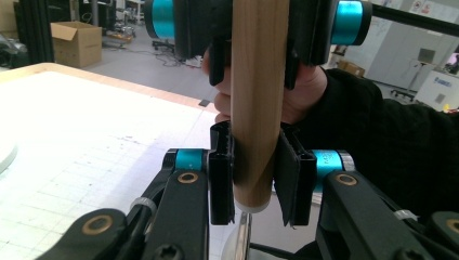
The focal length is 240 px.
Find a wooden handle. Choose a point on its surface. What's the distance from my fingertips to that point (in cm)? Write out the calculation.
Where the fingertips would meet: pixel (249, 145), depth ≈ 11.4 cm
Wooden handle: pixel (260, 15), depth ≈ 7.4 cm
Ahead = object depth − fingertip depth = 7.4 − 11.4 = -4.0 cm
Right of the fingertips ≈ 0.0 cm
Down from the fingertips ≈ -4.4 cm
Straight-line distance = √(ahead² + right² + down²) = √((-4.0)² + 0.0² + (-4.4)²) = 5.9 cm
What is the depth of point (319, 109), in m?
0.208
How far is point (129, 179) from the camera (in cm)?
31.2
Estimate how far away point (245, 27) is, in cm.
7.7
